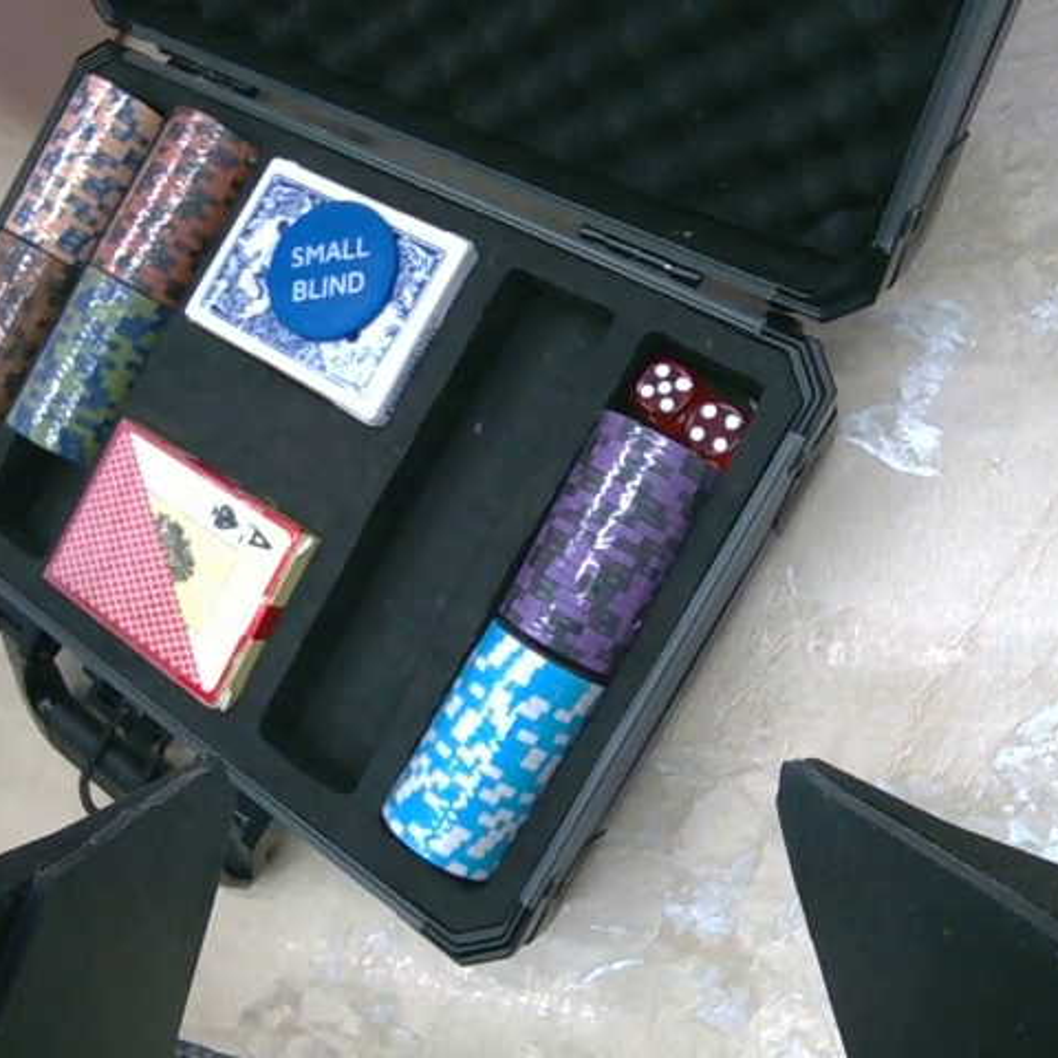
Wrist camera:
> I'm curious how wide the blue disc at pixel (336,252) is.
roughly 4.8 centimeters
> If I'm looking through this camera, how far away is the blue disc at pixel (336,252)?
Roughly 31.7 centimeters.
